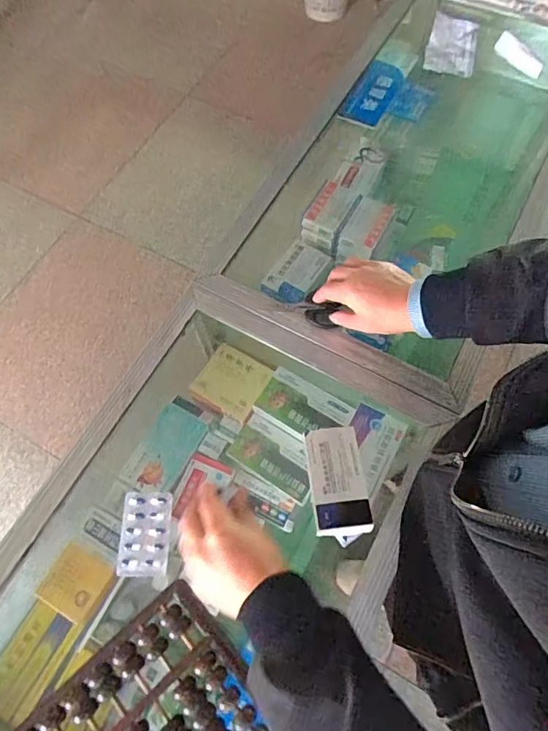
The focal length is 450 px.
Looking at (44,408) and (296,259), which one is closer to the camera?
(296,259)

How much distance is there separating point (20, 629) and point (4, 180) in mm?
1853

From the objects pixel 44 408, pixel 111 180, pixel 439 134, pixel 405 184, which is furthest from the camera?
pixel 111 180

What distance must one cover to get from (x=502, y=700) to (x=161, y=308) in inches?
60.05

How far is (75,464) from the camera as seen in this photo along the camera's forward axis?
545mm

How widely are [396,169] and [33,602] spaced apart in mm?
1079

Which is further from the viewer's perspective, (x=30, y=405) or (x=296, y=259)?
(x=30, y=405)

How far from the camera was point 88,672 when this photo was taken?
436 mm

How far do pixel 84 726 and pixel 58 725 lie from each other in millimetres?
25

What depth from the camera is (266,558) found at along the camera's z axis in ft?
1.341

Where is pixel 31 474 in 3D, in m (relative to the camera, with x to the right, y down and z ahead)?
(-0.737, 0.332, 1.372)

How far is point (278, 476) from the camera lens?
689 millimetres

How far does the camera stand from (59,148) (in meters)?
1.874

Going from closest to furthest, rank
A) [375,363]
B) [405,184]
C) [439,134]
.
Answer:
[375,363], [405,184], [439,134]

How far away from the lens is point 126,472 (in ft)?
2.301

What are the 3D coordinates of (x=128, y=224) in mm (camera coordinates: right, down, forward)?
(-547, -531, 1693)

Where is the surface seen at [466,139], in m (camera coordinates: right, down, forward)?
(0.536, -0.630, 1.256)

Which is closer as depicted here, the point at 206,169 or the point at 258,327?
the point at 258,327

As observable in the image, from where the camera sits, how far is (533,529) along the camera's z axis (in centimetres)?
19.6

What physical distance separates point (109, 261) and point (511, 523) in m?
1.732

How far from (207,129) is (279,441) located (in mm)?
1581

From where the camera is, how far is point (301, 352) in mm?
590

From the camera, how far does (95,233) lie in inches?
65.80
